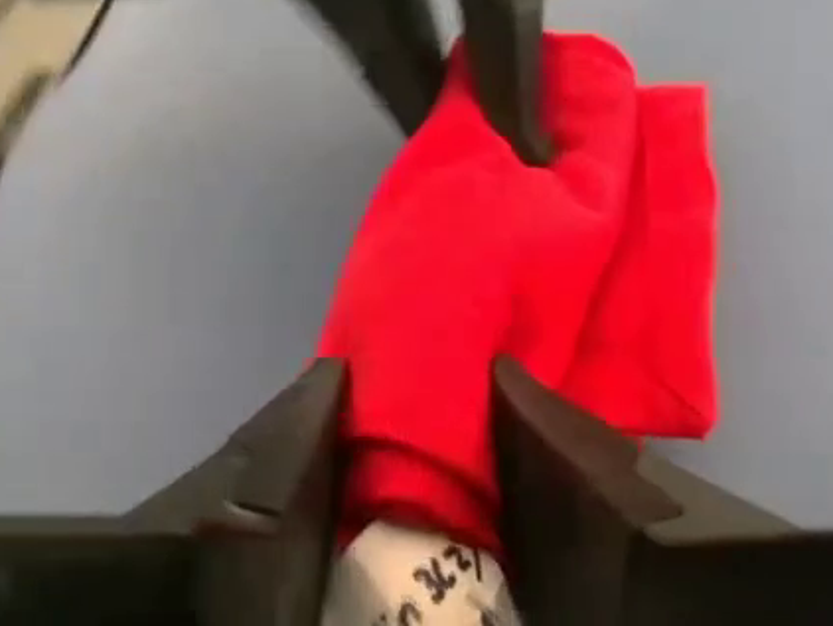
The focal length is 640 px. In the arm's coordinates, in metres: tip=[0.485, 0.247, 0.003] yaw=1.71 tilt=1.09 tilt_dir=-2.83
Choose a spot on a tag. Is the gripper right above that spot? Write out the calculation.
Tag: pixel (421, 581)
Where the gripper would land: (416, 380)
Error right in the image ≈ 0.001 m
Error up in the image ≈ -0.035 m
Image right, in the arm's axes = (cos(yaw), sin(yaw)) = (cos(1.71), sin(1.71)) = (-0.139, 0.990)
Image up, in the arm's axes = (-sin(yaw), cos(yaw)) = (-0.990, -0.139)
Move = error right × image right + error up × image up = 0.001 × (-0.139, 0.990) + (-0.035) × (-0.990, -0.139) = (0.035, 0.006) m
New position = tip + move = (0.485, 0.247) + (0.035, 0.006) = (0.520, 0.253) m
Length of the move = √(0.035² + 0.006²) = 0.036 m
Lined up (within 0.02 m)? 0.036 ≥ 0.02, so no
